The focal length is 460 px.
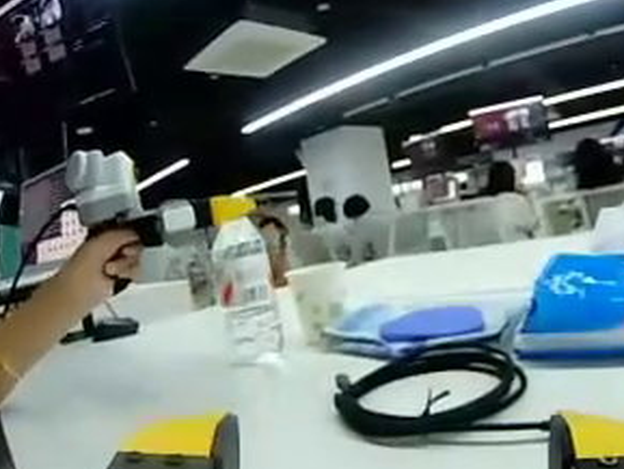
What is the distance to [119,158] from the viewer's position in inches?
17.27

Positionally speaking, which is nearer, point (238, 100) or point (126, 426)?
point (126, 426)

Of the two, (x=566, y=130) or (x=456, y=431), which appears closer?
(x=456, y=431)

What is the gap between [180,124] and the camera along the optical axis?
550.1 centimetres

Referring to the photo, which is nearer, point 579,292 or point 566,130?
point 579,292

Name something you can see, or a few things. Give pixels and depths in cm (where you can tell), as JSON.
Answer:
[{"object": "coiled black cable", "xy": [430, 394]}, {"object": "blue packets", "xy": [603, 305], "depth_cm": 27.3}, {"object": "bottle", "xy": [245, 295], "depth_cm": 45.5}]

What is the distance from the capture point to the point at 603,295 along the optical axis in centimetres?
27.7

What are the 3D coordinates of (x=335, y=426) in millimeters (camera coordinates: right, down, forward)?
(13, 131, 292)

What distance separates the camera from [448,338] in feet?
1.322

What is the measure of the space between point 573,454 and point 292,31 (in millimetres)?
3875

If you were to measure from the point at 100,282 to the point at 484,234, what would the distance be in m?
2.640

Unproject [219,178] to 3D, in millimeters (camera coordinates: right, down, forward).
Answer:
(-1136, -669, 5468)

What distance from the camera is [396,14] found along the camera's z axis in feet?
12.182

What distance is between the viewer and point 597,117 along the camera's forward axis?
433.7 cm

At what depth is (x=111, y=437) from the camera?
0.322m

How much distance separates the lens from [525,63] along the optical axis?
179.79 inches

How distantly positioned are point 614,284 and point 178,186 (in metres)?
5.615

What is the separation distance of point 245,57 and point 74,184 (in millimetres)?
3852
